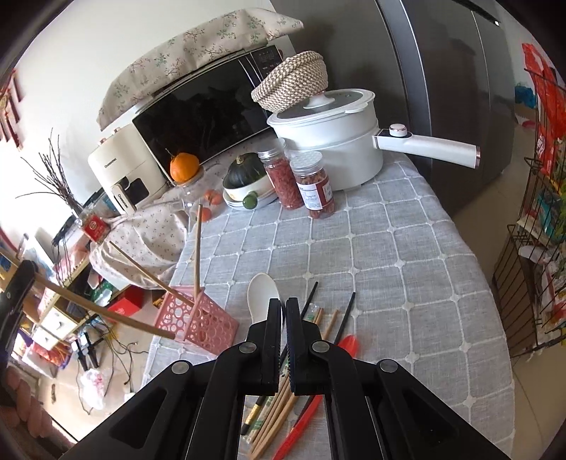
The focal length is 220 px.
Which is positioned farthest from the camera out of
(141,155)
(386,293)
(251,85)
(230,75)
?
(141,155)

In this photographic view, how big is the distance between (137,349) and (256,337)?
3.435 feet

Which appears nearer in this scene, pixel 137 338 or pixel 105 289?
pixel 105 289

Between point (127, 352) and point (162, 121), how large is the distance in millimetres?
1018

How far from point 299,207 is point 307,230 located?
0.253 feet

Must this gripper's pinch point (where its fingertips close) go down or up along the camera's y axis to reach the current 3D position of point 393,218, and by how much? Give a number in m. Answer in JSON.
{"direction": "up", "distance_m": 0.089}

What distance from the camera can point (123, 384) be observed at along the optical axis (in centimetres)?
65.6

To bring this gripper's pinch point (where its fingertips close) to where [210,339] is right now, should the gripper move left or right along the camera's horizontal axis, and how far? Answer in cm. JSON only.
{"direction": "left", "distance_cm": 10.2}

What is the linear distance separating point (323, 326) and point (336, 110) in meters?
0.337

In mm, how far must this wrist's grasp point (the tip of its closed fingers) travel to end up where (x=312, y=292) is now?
193

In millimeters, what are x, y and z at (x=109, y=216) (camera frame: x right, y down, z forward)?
(-689, -129, 647)

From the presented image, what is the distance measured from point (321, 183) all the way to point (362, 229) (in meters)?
0.107

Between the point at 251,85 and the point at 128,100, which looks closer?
the point at 128,100

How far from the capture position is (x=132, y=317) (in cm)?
91.6

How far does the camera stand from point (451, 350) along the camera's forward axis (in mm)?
182

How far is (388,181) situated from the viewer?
410 mm

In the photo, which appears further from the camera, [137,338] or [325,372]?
[137,338]

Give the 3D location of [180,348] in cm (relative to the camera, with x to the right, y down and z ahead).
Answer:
(-18.6, 17.8, 33.1)

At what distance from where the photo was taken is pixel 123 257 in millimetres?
642

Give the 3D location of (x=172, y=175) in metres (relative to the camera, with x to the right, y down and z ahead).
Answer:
(-0.281, -0.185, 0.474)

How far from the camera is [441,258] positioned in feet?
0.866

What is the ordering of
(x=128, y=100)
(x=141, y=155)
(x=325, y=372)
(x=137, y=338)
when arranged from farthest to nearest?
(x=137, y=338) > (x=141, y=155) > (x=128, y=100) > (x=325, y=372)

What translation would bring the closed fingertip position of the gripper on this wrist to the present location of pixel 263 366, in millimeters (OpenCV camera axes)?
(-9, 7, -57)

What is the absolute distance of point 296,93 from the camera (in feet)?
1.090

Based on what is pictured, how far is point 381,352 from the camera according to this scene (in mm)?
224

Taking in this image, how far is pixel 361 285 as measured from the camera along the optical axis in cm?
29.7

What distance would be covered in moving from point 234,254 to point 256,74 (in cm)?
47.5
